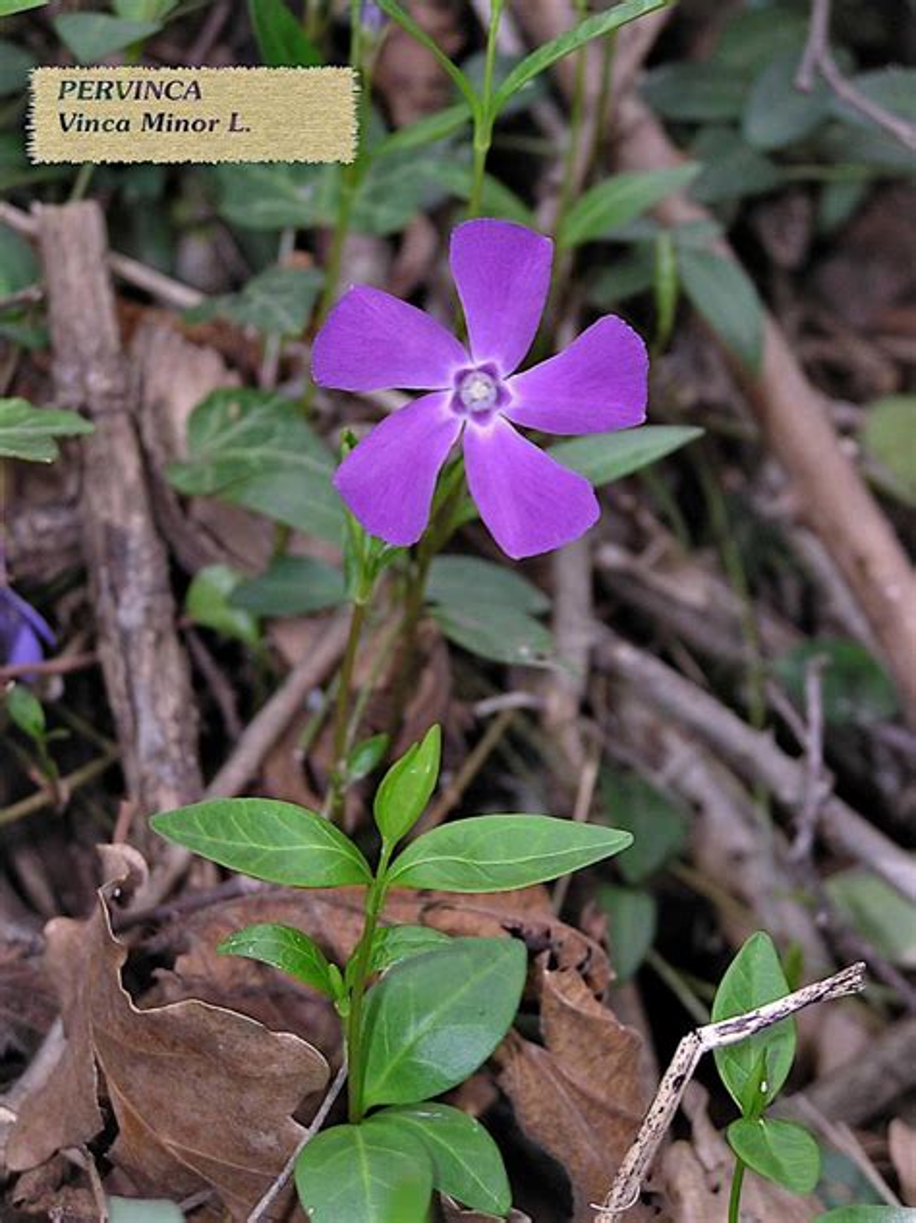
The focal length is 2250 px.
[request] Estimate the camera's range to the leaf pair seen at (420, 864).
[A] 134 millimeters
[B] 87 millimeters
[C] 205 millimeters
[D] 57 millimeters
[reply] [C]
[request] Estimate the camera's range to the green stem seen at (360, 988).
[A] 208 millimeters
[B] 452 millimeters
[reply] [A]
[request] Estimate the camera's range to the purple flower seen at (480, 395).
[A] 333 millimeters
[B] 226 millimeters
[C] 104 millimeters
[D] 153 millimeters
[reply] [B]
